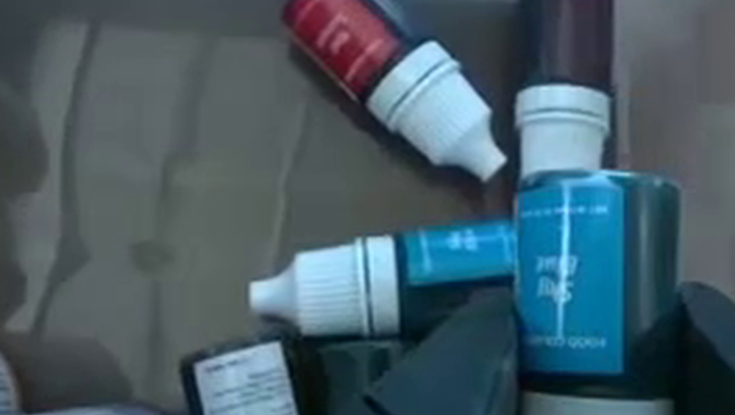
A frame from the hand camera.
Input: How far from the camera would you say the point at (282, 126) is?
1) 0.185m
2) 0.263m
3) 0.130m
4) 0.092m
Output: 1)
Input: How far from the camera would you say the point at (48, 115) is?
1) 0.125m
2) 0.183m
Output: 2)
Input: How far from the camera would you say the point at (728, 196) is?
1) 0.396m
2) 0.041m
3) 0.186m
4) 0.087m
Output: 3)
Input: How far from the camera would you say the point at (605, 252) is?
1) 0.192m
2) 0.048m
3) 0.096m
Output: 3)
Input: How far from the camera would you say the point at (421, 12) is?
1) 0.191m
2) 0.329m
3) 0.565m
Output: 1)
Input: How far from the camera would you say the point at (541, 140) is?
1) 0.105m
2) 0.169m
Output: 2)
